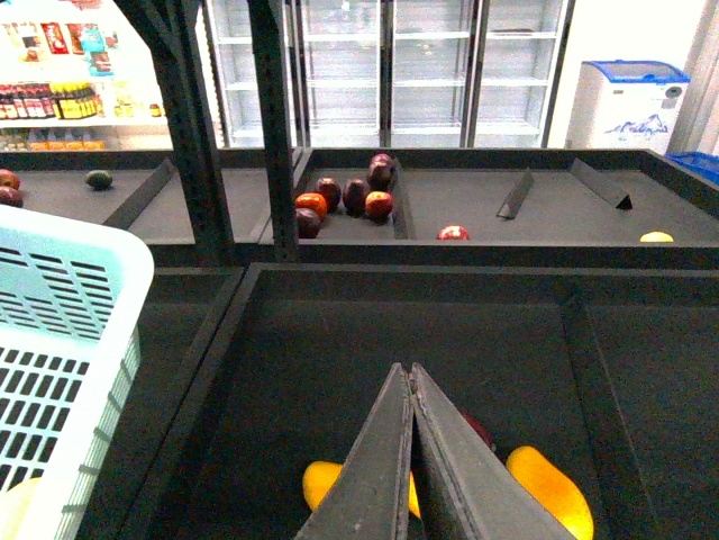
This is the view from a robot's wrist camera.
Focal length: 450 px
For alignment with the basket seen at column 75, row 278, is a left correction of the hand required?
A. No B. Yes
B.
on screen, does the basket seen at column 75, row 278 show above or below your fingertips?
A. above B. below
A.
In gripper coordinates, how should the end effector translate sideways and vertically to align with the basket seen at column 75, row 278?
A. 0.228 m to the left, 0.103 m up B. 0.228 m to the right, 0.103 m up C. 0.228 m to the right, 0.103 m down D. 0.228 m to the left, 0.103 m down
D.
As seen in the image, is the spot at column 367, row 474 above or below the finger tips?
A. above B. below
B.
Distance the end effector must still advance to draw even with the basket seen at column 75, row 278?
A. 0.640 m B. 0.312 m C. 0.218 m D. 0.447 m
C.
